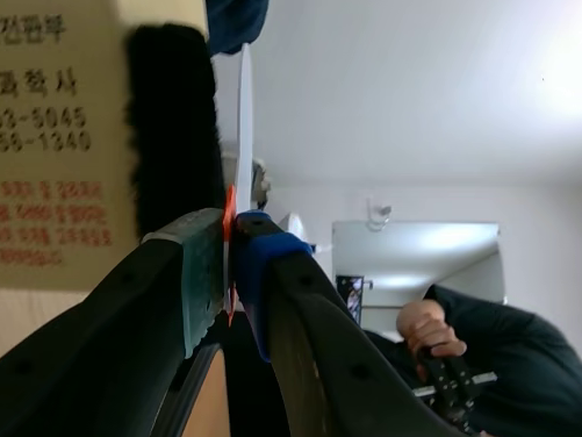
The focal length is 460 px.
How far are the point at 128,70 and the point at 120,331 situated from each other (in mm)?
93

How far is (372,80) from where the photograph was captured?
1612 mm

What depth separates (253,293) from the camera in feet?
0.32

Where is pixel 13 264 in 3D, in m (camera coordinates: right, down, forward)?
(-0.108, 0.018, 0.171)

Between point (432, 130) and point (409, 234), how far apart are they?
31.42 inches

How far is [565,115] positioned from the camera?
5.684 ft

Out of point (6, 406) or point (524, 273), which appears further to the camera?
point (524, 273)

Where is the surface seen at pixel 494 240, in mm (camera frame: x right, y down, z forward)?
(1073, 114, 2437)

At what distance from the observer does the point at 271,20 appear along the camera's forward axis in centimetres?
135.1

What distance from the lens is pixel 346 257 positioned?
2831 mm

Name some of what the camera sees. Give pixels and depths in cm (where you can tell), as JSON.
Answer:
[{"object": "fur", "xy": [173, 114], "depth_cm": 15.3}, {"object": "disc", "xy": [244, 114]}]

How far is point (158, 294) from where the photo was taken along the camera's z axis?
3.27 inches

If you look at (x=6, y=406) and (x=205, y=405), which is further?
(x=205, y=405)

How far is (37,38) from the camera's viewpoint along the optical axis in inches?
5.24

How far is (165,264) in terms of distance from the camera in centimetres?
8.5

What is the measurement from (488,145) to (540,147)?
0.708ft

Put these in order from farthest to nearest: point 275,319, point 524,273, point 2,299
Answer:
point 524,273, point 2,299, point 275,319

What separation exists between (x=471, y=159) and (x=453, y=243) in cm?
64.2
